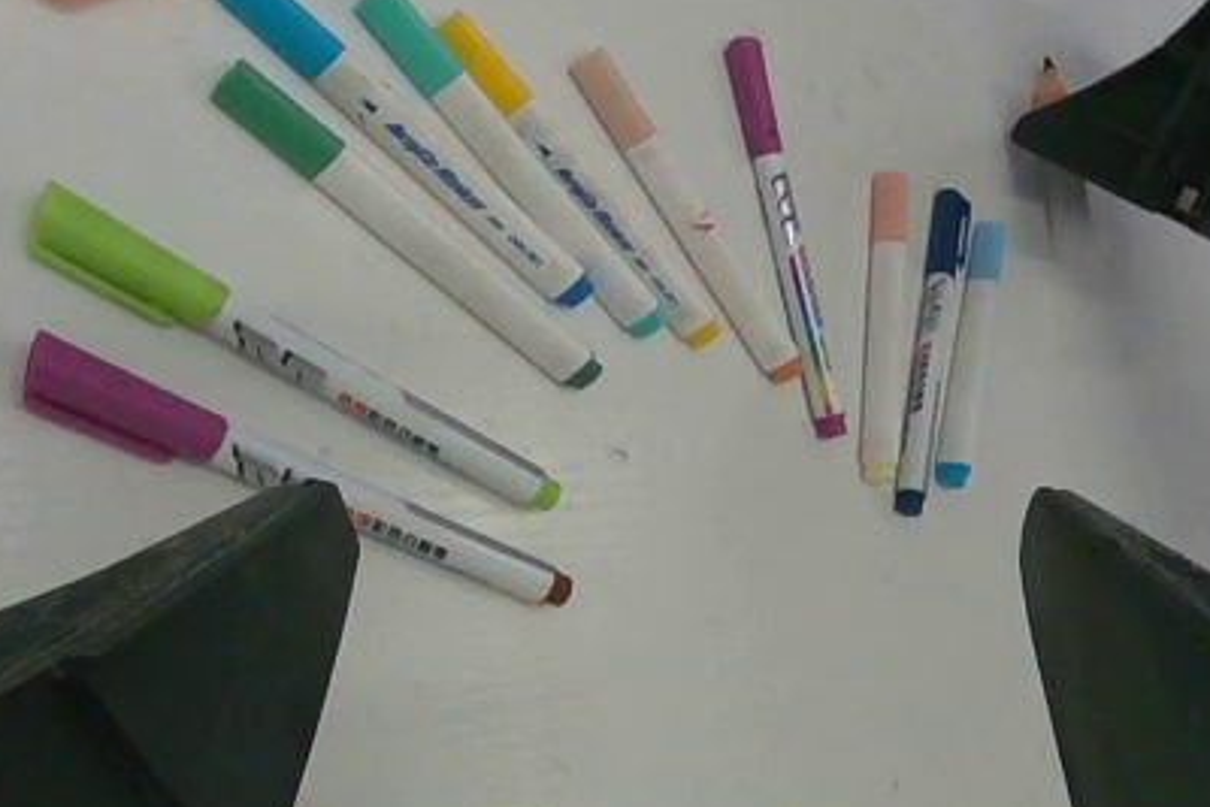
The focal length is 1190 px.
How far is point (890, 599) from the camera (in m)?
0.416
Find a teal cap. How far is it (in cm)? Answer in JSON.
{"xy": [406, 37], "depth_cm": 31.1}
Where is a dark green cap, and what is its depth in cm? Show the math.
Pixel: (276, 119)
Edges: (222, 76), (329, 164)
Apparent size = √((329 − 222)² + (164 − 76)²) = 139 px
Physical size ≈ 3.1 cm
Distance = focal length × physical size ÷ apparent size = 1190 × 3.1 ÷ 139 = 26.5 cm
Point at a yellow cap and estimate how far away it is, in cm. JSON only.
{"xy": [482, 58], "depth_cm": 32.5}
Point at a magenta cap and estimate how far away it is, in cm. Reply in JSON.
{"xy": [122, 397], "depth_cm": 24.2}
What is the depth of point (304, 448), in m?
0.277
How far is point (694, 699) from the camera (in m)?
0.345
